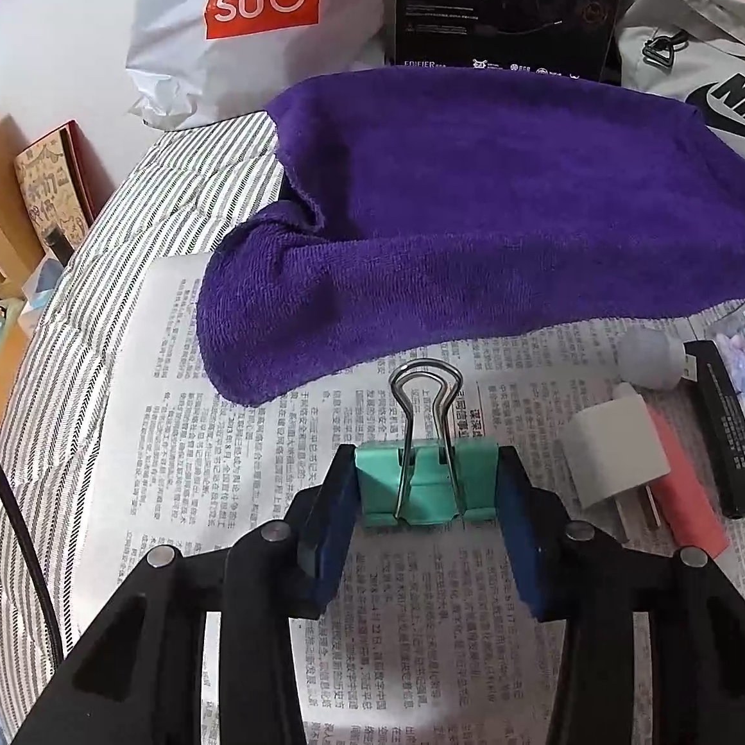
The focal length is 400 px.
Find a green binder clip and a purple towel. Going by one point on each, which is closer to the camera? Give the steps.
Green binder clip: at (416, 482), depth ≈ 11.1 cm
Purple towel: at (466, 205), depth ≈ 19.1 cm
Depths: 11.1 < 19.1
Answer: green binder clip
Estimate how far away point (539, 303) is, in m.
0.147
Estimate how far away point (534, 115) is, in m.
0.260
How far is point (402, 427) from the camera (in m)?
0.134
